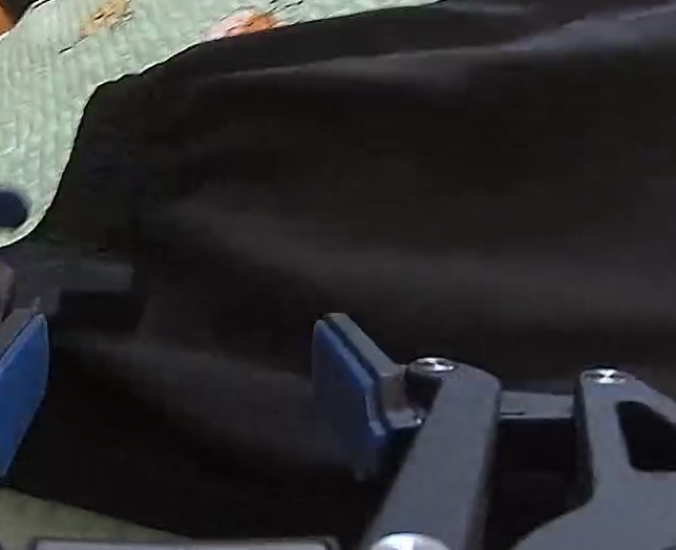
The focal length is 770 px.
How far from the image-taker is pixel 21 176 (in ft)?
1.86

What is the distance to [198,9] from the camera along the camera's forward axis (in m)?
0.67

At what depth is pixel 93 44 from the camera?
766 millimetres

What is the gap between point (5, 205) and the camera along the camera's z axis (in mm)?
275
